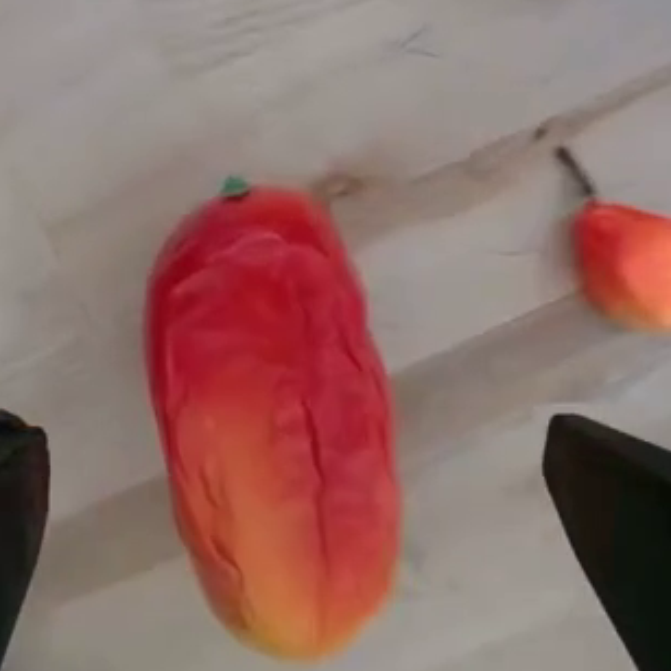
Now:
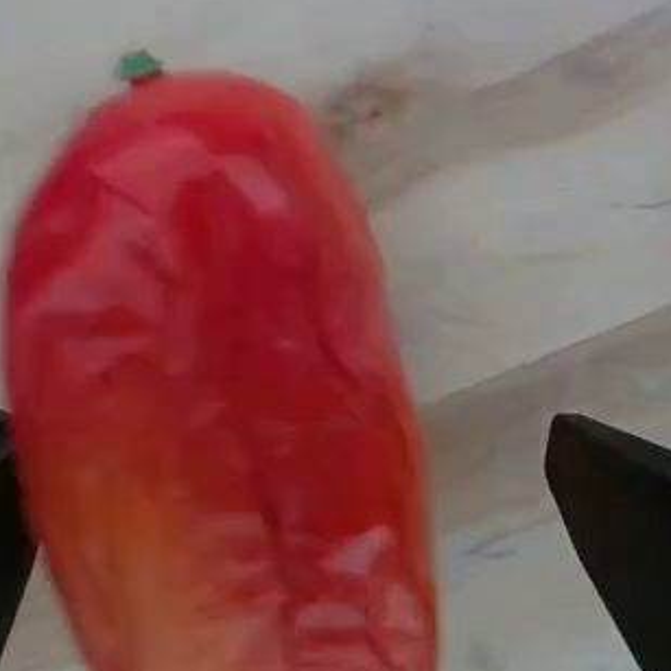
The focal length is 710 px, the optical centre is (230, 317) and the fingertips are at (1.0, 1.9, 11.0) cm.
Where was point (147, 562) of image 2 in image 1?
[242, 470]
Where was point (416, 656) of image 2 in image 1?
[391, 521]
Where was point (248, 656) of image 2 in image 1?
[300, 522]
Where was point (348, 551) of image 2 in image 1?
[356, 460]
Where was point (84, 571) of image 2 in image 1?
[202, 477]
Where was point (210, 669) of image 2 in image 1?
[278, 530]
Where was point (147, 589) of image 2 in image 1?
[240, 486]
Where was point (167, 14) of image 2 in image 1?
[207, 123]
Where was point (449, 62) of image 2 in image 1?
[392, 161]
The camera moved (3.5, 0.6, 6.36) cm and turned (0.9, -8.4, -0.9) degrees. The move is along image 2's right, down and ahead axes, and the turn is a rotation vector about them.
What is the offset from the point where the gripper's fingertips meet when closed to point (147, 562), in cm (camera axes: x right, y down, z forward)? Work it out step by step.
In image 1: (242, 470)
Lens distortion: small
Corrected for the turn = (242, 470) rotated by (-0.9, 8.4, 0.9) degrees = (345, 485)
Shift in x = 345 − 147 = 198 px
Pixels from centre = 345 − 230 = 115 px
Depth = (focal length × move right − pixels from centre × move ahead) / shift = (710 × 3.5 − 115 × 6.36) / 198 = (2485 − 731.4) / 198 = 1753.6 / 198 = 8.9 cm
Right of the camera = (x − centre x) × depth / focal length = (147 − 230) × 8.9 / 710 = -1.0 cm
Down from the camera = (y − centre y) × depth / focal length = (562 − 317) × 8.9 / 710 = 3.1 cm
From the fingertips = (right, down, depth) − fingertips = (-1.0, 3.1, 8.9) − (1.0, 1.9, 11.0) = (-2.0, 1.2, -2.1) cm
If I closed now, would that point be between the fingertips? maybe
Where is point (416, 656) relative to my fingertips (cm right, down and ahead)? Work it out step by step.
In image 1: (391, 521)
Lens distortion: small
Corrected for the turn = (391, 521) rotated by (-0.9, 8.4, 0.9) degrees = (503, 546)
Shift in y = 546 − 656 = -110 px
Pixels from centre = 546 − 317 = 229 px
Depth = (focal length × move down − pixels from centre × move ahead) / shift = (710 × 0.6 − 229 × 6.36) / (-110) = (426 − 1456.44) / (-110) = -1030.44 / (-110) = 9.4 cm
Right of the camera = (x − centre x) × depth / focal length = (416 − 230) × 9.4 / 710 = 2.5 cm
Down from the camera = (y − centre y) × depth / focal length = (656 − 317) × 9.4 / 710 = 4.5 cm
From the fingertips = (right, down, depth) − fingertips = (2.5, 4.5, 9.4) − (1.0, 1.9, 11.0) = (1.5, 2.6, -1.6) cm
If I closed now, would that point be between the fingertips? no
